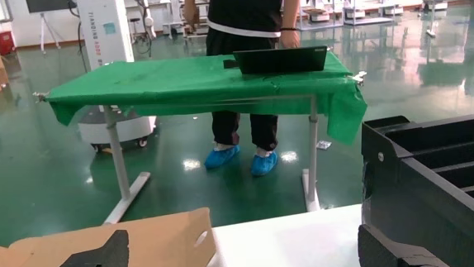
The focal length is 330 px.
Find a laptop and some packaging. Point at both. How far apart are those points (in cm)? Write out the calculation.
Laptop: at (303, 59), depth ≈ 116.2 cm
Packaging: at (173, 247), depth ≈ 43.3 cm
Difference in the image plane ≈ 49.8 cm
Depth difference = 116.2 − 43.3 = 72.9 cm
Straight-line distance = √(difference in the image plane² + depth difference²) = √(49.8² + 72.9²) = 88.3 cm
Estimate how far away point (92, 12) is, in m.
2.351
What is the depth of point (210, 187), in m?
1.911
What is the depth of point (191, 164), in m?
2.169
